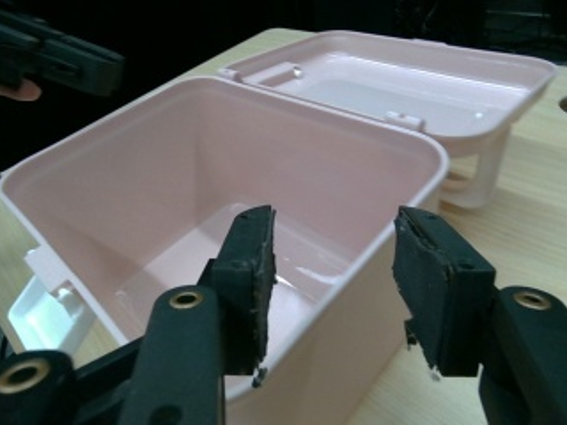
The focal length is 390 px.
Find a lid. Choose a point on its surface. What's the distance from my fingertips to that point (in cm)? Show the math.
Where the fingertips would meet: at (330, 241), depth ≈ 11.2 cm
Lid: at (450, 92), depth ≈ 30.6 cm
Forward = object depth - fingertip depth = 30.6 - 11.2 = 19.4 cm
Right of the fingertips ≈ 11.2 cm
Down from the fingertips ≈ -10.4 cm
Total distance = √(forward² + right² + down²) = √(19.4² + 11.2² + (-10.4)²) = 24.7 cm
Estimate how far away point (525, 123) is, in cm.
39.4
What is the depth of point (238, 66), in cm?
32.4
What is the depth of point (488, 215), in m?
0.31
